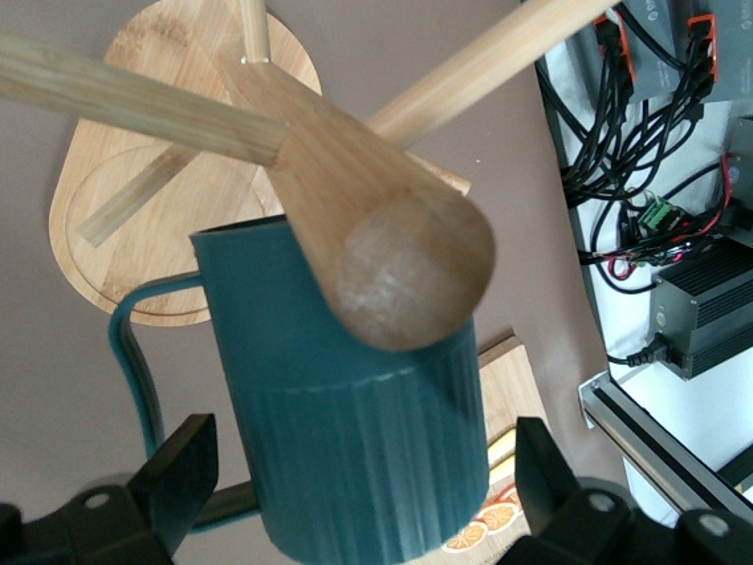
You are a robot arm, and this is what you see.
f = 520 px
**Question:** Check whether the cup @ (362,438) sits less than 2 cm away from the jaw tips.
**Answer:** no

